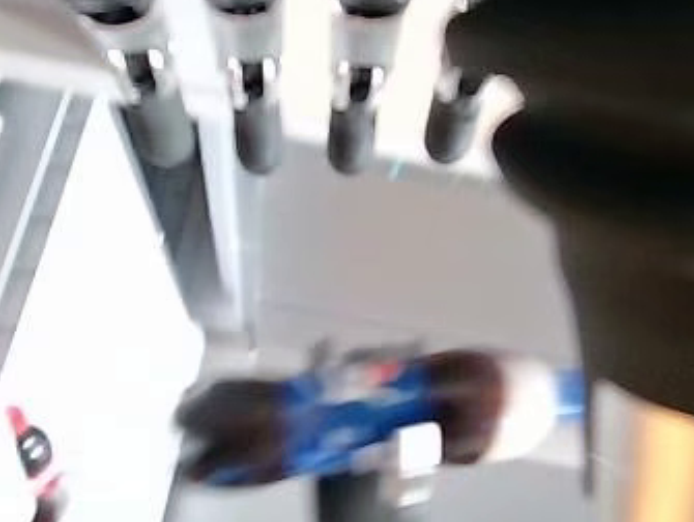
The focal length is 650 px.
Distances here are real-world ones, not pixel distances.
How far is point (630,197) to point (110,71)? Straight line: 0.243 m.
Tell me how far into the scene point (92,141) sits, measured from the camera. I'd estimate 0.402 m.
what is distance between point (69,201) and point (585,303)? Around 0.352 m, point to point.
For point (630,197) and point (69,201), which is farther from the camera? Point (69,201) is more distant.
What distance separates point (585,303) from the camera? Its depth is about 0.087 m.
